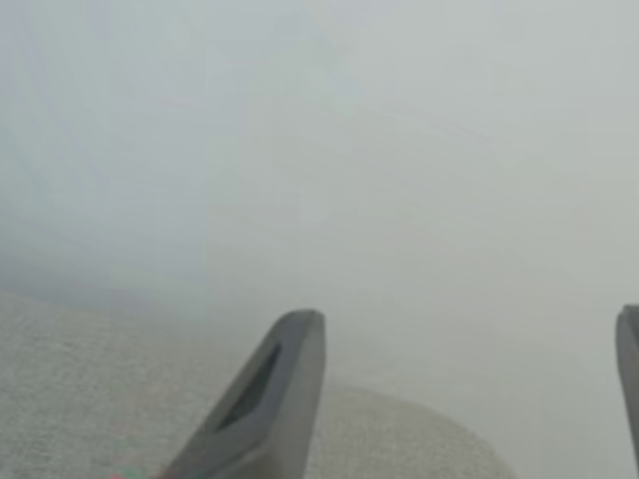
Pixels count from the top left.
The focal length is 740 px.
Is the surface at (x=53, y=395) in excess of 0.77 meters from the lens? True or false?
false
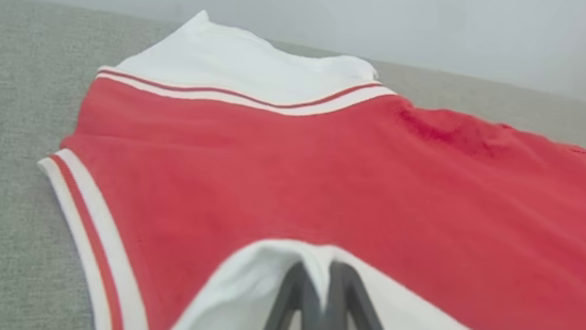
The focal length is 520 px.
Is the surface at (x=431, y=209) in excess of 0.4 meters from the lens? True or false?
false
